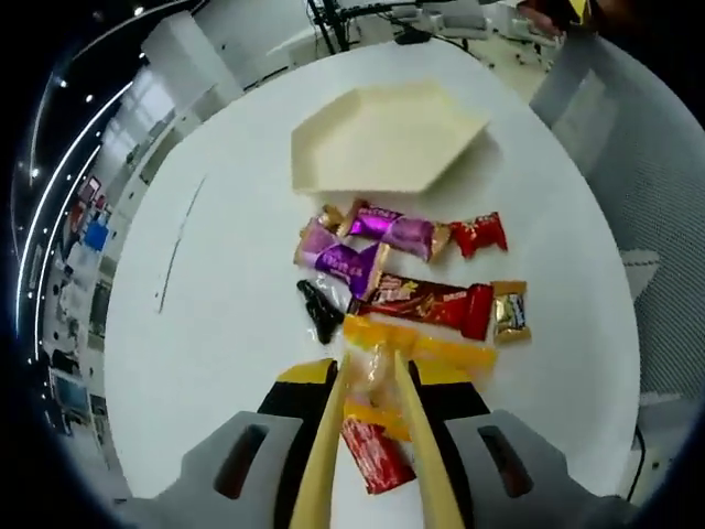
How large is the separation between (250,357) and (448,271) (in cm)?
18.4

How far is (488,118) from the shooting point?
0.713 feet

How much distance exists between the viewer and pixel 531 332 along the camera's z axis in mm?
128

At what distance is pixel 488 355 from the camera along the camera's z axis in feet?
0.413

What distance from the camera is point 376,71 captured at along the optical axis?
13.72 inches

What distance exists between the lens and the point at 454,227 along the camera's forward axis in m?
0.167

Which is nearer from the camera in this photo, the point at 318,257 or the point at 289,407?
the point at 289,407

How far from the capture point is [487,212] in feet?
0.567

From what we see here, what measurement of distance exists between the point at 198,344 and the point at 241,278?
0.330 feet

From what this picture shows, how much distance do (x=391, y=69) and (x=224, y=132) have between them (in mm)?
434

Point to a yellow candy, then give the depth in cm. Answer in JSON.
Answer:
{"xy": [380, 369], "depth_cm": 13.1}

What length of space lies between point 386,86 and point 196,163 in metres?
0.488

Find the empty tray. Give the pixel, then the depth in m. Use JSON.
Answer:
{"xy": [380, 138], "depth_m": 0.237}

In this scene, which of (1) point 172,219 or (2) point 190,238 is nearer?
(2) point 190,238

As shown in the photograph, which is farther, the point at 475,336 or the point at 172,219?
the point at 172,219

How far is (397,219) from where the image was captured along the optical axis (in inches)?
6.69

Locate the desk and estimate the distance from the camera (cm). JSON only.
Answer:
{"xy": [220, 309], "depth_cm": 20.9}

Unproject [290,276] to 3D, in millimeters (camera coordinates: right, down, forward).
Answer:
(-72, 14, 200)

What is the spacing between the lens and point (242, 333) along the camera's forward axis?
0.622 feet

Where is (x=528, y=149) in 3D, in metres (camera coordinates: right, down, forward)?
(0.170, -0.120, 0.186)
